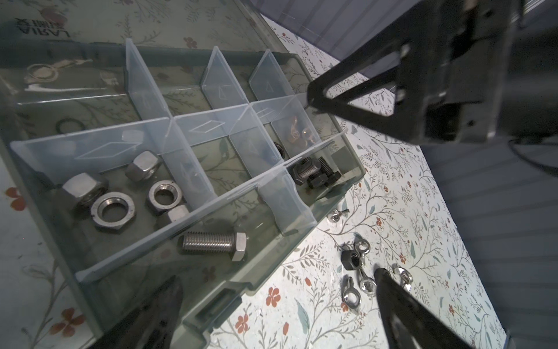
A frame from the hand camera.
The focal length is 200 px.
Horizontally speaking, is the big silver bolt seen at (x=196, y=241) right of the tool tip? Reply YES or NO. NO
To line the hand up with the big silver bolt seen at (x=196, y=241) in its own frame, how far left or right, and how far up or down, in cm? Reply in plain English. You'd move 6.5 cm to the left and 2.6 cm down.
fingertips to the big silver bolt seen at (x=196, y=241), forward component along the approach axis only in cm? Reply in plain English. Approximately 5.3 cm.
